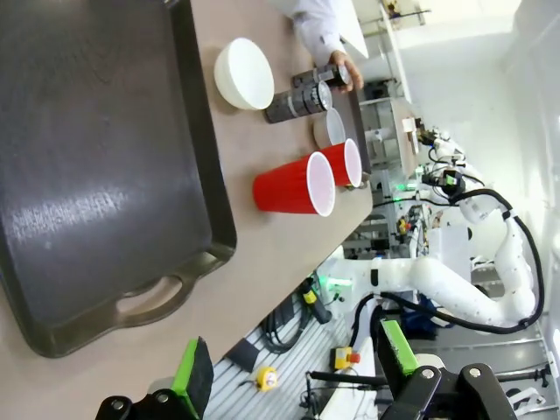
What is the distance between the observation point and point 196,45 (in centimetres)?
35.6

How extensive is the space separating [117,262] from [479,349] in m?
3.811

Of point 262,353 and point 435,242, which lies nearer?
point 262,353

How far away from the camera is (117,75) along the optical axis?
302 mm

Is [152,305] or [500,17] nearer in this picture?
[152,305]

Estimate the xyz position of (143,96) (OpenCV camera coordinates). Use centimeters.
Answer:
(-14.9, -13.9, 32.9)

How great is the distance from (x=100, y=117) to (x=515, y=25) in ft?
14.152

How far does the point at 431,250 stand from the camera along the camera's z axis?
2376 mm

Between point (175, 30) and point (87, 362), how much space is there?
1.353ft

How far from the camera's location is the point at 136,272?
0.310 m

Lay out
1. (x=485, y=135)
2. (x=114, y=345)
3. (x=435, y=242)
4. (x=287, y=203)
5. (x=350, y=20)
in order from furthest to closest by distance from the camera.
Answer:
(x=485, y=135) > (x=435, y=242) > (x=350, y=20) > (x=287, y=203) > (x=114, y=345)

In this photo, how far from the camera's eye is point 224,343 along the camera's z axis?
1.309 feet

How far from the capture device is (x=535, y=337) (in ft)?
8.276

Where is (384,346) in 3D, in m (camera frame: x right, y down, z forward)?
(0.045, 0.052, 0.116)

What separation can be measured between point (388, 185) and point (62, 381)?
254.6 centimetres

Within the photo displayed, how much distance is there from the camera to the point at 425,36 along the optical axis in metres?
3.158

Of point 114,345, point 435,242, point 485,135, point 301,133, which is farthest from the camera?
point 485,135

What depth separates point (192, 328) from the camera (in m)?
0.363

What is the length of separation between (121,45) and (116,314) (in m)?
0.298

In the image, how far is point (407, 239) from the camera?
2384 mm

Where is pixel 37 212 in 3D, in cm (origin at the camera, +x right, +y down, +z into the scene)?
(-20.7, -0.4, 22.5)

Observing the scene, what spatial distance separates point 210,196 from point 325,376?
0.567 m

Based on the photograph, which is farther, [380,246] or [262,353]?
[380,246]
